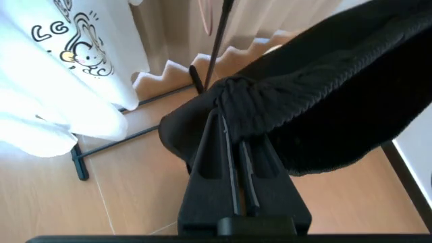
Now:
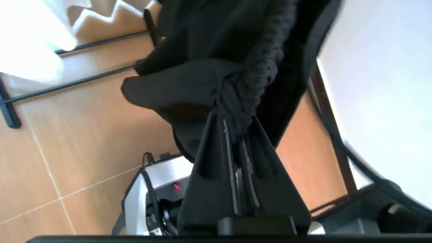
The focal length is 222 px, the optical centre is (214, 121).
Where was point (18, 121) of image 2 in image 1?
[87, 174]
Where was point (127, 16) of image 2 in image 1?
[175, 73]
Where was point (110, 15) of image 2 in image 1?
[161, 74]
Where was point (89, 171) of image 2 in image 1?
[144, 220]
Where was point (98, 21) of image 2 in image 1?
[152, 81]
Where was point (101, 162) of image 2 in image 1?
[155, 211]
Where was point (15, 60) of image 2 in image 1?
[96, 126]
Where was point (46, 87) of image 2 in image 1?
[110, 142]
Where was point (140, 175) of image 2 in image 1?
hidden
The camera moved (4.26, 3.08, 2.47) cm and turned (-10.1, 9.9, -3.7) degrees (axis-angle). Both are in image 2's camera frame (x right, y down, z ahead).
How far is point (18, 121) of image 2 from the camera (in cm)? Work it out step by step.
Same point in image 1: (87, 174)
Lens distortion: small
Without the rotation = (87, 174) rotated by (10.1, -9.9, 3.7) degrees = (32, 128)
Parallax in x = 32 − 18 = 14 px
Pixels from centre = 32 − 214 = -182 px
Depth = (focal length × move right − pixels from centre × move ahead) ÷ parallax = (222 × 4.26 − (-182) × 2.47) ÷ 14 = (945.72 − (-449.54)) ÷ 14 = 1395.26 ÷ 14 = 99.7 cm
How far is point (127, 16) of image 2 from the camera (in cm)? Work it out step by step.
Same point in image 1: (175, 73)
Lens distortion: small
Without the rotation = (175, 73) rotated by (10.1, -9.9, 3.7) degrees = (135, 22)
Parallax in x = 135 − 127 = 8 px, too small to triangulate
Estimated depth ≈ 120.4 cm
